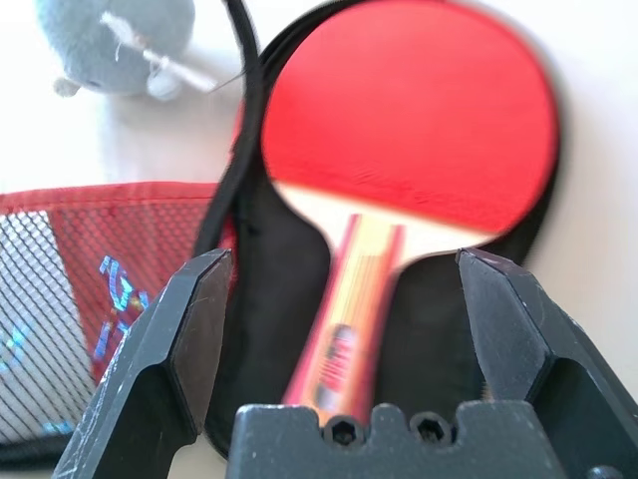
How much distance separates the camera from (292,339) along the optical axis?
6.90 inches

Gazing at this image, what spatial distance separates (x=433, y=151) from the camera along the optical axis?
0.194 meters

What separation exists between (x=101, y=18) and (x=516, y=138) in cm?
20.7

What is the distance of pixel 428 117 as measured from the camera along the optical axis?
0.656ft

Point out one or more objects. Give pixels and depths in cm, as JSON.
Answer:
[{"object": "smooth round red ping-pong paddle", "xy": [409, 120], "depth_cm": 20.1}]

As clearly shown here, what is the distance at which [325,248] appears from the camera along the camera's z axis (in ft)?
0.618

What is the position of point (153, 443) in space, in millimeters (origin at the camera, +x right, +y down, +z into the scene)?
(-32, 40, 77)

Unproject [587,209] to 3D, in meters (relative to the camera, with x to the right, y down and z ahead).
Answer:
(0.133, -0.015, 0.188)

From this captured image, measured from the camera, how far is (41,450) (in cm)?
16.8

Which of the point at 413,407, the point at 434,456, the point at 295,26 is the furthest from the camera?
the point at 295,26

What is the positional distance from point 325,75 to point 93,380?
0.190 metres

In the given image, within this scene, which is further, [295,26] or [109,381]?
[295,26]

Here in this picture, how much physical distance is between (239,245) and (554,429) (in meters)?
0.143

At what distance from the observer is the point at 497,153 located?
18.9 centimetres

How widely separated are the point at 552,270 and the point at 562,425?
0.418 feet

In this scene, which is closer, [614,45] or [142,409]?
[142,409]

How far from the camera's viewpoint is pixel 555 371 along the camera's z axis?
71 mm

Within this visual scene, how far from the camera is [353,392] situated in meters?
0.158
